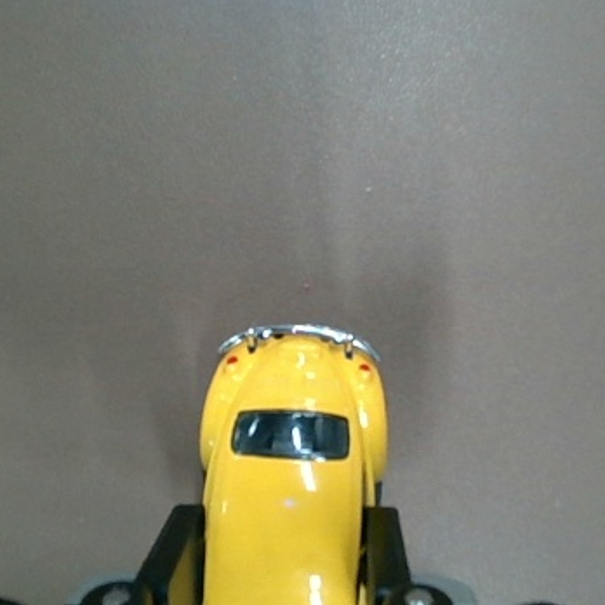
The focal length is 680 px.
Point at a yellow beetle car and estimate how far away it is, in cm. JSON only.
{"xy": [296, 404], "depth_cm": 15.8}
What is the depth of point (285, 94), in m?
0.18
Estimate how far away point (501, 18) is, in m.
0.18
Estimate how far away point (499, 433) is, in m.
0.18
